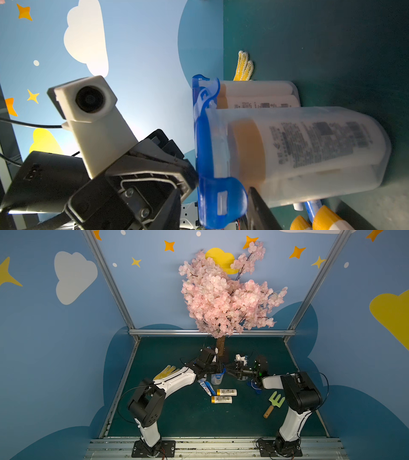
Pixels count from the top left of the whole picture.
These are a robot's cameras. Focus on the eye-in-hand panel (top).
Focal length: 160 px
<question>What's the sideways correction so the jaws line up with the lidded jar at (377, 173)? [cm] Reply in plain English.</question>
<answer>Measured sideways from the fingers, the position of the lidded jar at (377, 173) is 12.8 cm to the right.</answer>
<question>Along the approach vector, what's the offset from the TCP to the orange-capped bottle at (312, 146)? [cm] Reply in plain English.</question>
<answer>Depth-wise, along the approach, the orange-capped bottle at (312, 146) lies in front of the fingers by 2.8 cm.</answer>
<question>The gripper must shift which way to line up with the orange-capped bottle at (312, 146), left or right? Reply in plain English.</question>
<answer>Relative to my fingers, the orange-capped bottle at (312, 146) is on my right.</answer>
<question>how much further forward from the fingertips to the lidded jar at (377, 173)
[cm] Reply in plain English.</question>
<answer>Moving straight along its axis, the tool tip reaches the level of the lidded jar at (377, 173) after 2.6 cm.</answer>
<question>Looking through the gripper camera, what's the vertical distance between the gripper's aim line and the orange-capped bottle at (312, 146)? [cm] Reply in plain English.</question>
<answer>Viewed through the wrist-mounted camera, the orange-capped bottle at (312, 146) is displaced vertically from the gripper's boresight by 1.6 cm up.</answer>
